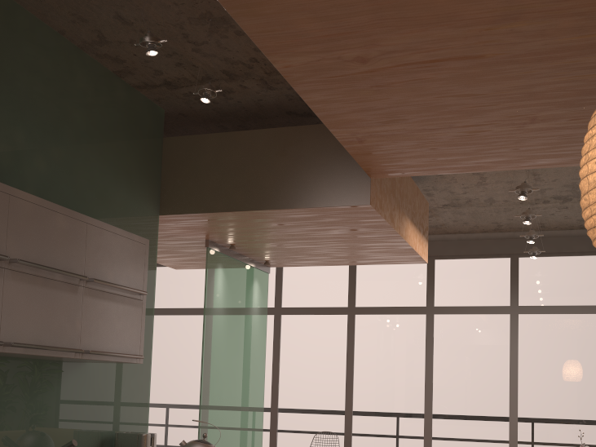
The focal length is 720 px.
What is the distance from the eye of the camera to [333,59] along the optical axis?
315cm

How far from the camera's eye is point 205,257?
22.4 feet

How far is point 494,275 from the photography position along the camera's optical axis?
867 cm

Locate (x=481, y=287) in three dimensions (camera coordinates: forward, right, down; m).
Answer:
(8.69, 2.24, 0.77)

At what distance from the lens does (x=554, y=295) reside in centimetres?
837

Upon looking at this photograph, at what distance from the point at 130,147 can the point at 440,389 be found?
17.1 ft

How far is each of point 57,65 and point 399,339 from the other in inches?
226

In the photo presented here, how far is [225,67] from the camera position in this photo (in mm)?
4714

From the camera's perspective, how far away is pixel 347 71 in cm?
326

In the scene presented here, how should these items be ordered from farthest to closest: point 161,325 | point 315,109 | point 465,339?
point 161,325 → point 465,339 → point 315,109

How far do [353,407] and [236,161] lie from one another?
15.6ft

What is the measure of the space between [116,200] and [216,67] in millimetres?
1061

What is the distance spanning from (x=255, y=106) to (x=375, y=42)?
2.39 metres

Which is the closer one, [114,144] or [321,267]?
[114,144]

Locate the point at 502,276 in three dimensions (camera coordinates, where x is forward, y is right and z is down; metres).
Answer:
(8.63, 2.48, 0.64)

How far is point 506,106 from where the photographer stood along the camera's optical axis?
11.6 ft

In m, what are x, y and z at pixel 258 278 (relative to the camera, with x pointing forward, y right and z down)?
(6.96, -0.39, 0.53)

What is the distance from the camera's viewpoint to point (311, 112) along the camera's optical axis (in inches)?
211

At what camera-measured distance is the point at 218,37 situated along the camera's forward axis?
14.3 ft

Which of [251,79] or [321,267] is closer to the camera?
[251,79]

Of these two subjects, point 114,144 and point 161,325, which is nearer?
point 114,144

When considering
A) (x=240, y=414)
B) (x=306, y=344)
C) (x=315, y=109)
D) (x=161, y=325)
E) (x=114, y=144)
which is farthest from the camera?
(x=161, y=325)

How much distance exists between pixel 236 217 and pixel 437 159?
158 centimetres
